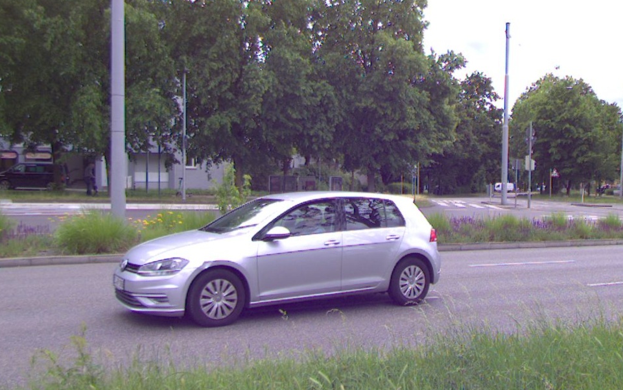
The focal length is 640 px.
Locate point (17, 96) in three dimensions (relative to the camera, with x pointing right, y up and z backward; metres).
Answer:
(-13.70, 4.46, -31.37)

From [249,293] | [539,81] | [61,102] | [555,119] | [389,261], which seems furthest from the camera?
[539,81]

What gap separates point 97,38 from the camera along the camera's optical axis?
31.0 m

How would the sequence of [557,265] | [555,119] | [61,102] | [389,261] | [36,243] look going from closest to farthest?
1. [389,261]
2. [557,265]
3. [36,243]
4. [61,102]
5. [555,119]

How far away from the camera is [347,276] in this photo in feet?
25.6

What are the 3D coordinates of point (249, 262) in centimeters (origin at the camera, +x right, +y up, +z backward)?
(-68, -73, -727)

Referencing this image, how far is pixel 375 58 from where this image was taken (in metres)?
31.9

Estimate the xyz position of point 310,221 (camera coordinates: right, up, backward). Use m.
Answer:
(0.00, -0.31, -7.73)

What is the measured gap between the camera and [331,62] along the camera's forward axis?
33743 mm

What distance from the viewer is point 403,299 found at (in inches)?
329

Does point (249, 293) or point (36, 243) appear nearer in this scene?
point (249, 293)

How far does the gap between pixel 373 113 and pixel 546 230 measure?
1711 cm

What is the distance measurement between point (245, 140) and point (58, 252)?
2198cm

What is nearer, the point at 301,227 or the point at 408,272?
the point at 301,227

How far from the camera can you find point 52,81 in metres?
31.5

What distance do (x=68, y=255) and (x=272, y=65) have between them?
827 inches

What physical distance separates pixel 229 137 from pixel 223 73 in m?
3.50

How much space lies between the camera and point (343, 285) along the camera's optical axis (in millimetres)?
7792

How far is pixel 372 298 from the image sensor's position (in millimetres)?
8450

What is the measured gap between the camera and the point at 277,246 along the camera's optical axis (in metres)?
7.37

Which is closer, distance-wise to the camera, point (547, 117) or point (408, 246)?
point (408, 246)

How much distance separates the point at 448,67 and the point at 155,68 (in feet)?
52.9

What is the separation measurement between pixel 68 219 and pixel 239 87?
70.5 ft
